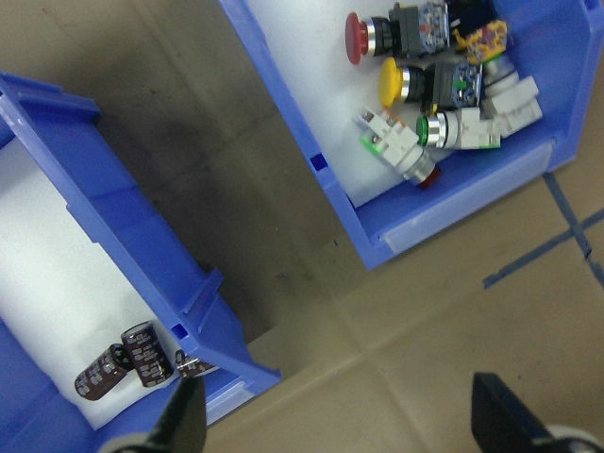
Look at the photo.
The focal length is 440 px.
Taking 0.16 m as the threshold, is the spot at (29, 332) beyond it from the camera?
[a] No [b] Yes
[b]

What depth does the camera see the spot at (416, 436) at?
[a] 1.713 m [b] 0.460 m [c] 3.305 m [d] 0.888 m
[b]

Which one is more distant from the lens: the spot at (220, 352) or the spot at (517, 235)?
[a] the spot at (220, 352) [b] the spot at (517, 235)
[b]

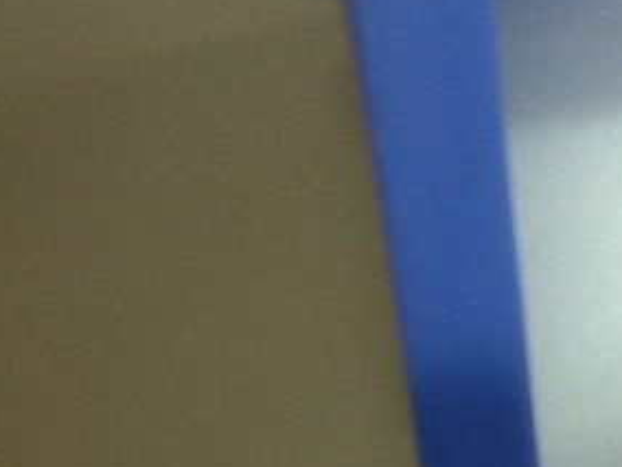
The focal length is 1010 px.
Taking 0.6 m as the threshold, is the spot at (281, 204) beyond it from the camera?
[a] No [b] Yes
[a]

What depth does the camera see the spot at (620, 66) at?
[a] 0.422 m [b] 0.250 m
[b]

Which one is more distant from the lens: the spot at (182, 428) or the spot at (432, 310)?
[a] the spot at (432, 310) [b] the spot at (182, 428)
[b]

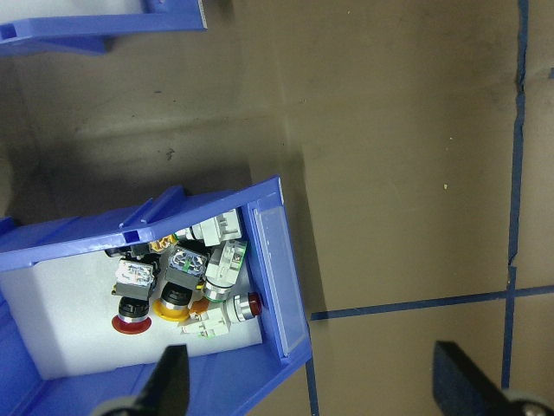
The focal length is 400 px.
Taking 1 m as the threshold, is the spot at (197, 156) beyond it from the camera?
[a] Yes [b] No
[b]

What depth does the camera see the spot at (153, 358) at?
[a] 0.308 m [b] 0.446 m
[b]

